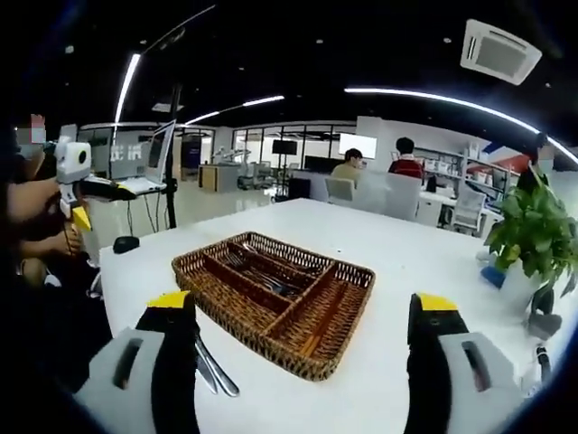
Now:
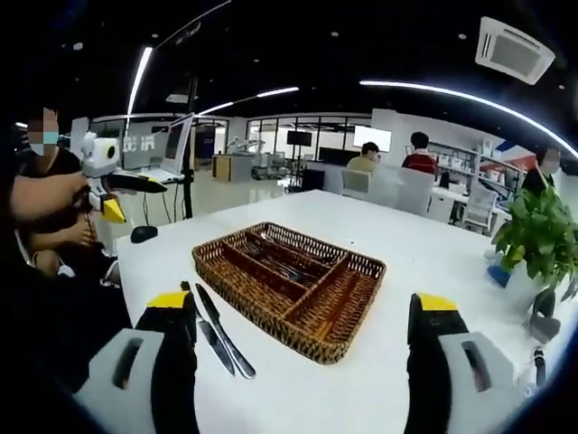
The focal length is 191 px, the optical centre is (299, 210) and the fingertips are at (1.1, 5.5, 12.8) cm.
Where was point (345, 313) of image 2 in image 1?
[333, 325]
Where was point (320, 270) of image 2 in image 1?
[305, 281]
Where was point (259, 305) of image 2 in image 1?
[240, 319]
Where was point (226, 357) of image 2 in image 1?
[208, 373]
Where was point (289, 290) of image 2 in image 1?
[272, 303]
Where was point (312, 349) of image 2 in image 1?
[298, 366]
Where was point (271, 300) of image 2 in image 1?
[254, 314]
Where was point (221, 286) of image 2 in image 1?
[201, 299]
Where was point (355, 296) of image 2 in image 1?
[344, 307]
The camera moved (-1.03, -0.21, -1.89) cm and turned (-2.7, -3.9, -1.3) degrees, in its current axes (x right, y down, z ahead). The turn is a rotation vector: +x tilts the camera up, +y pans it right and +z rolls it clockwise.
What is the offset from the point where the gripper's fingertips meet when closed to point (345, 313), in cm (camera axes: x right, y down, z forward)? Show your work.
In image 1: (333, 325)
Lens distortion: too large to triangulate
Depth ≈ 29.2 cm
Right of the camera ≈ 8.1 cm
Down from the camera ≈ 17.9 cm
From the fingertips = (right, down, depth) - fingertips = (8.1, 17.9, 29.2) - (1.1, 5.5, 12.8) = (7.0, 12.4, 16.4) cm
Between the fingers? no
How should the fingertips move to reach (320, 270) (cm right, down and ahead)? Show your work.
In image 1: (305, 281)
Lens distortion: small
With the camera's turn undone = (305, 281) rotated by (2.7, 3.9, 1.3) degrees = (316, 271)
Disparity in x = 316 - 320 = -4 px, too small to triangulate
Depth ≈ 37.6 cm
Right of the camera ≈ 4.3 cm
Down from the camera ≈ 12.3 cm
From the fingertips = (right, down, depth) - fingertips = (4.3, 12.3, 37.6) - (1.1, 5.5, 12.8) = (3.2, 6.8, 24.8) cm
Between the fingers? no
